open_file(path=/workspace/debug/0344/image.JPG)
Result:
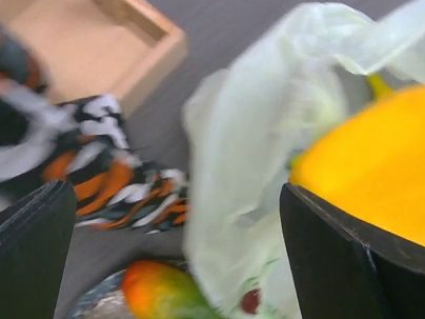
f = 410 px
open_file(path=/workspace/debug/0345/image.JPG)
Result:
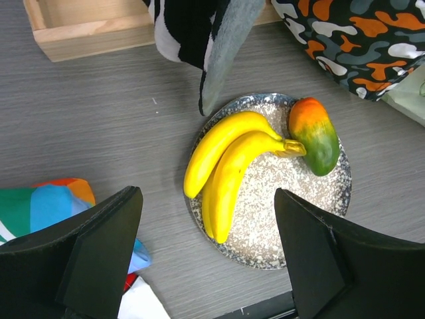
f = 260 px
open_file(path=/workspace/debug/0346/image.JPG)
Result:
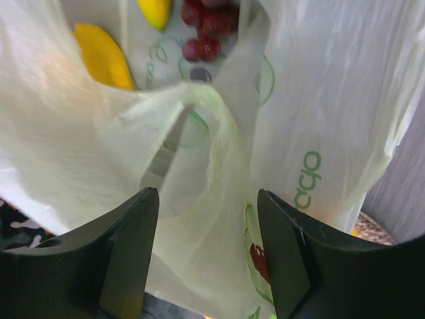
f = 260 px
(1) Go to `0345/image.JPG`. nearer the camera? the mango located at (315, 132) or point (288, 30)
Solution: The closer one is the mango located at (315, 132).
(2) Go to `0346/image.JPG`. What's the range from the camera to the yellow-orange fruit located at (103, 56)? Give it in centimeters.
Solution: 25.5 cm.
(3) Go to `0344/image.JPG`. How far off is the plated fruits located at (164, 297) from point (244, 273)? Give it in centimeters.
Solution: It's about 18.5 cm.
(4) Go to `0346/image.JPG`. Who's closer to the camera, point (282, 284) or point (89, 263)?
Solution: Point (89, 263) is closest.
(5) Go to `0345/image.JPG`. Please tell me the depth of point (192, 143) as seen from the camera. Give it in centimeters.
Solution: Approximately 39.5 cm.
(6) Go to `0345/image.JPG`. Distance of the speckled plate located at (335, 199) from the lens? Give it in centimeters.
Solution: It's about 43.1 cm away.
